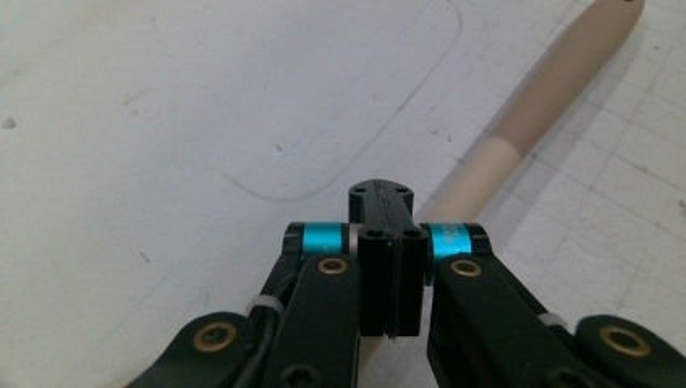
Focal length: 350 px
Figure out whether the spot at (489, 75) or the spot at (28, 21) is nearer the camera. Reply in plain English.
Going with the spot at (489, 75).
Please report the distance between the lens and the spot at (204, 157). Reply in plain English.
Looks like 0.147 metres.
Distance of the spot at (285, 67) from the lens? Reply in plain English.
0.166 metres, roughly.
